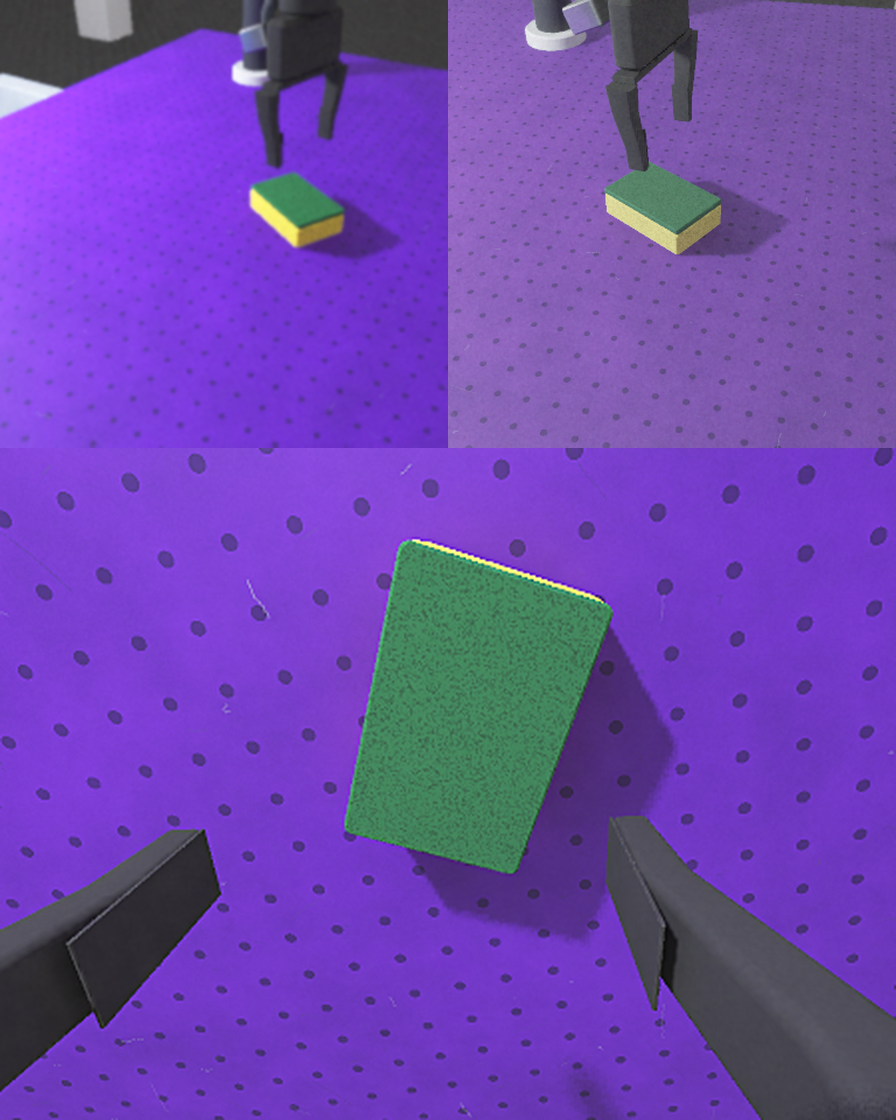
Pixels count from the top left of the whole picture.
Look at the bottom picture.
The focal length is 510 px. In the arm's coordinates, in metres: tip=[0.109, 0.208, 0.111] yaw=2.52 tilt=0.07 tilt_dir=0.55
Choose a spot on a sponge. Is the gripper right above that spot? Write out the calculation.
Sponge: pixel (470, 705)
Where the gripper would land: (445, 748)
Error right in the picture: about 0.010 m
Error up in the picture: about 0.013 m
Picture right, in the arm's axes = (cos(yaw), sin(yaw)) = (cos(2.52), sin(2.52)) = (-0.813, 0.582)
Picture up, in the arm's axes = (-sin(yaw), cos(yaw)) = (-0.582, -0.813)
Move = error right * picture right + error up * picture up = 0.010 * (-0.813, 0.582) + 0.013 * (-0.582, -0.813) = (-0.016, -0.005) m
New position = tip + move = (0.109, 0.208) + (-0.016, -0.005) = (0.093, 0.203) m
Distance to move = sqrt((-0.016)^2 + (-0.005)^2) = 0.017 m
Lined up (within 0.02 m)? 0.017 < 0.02, so yes
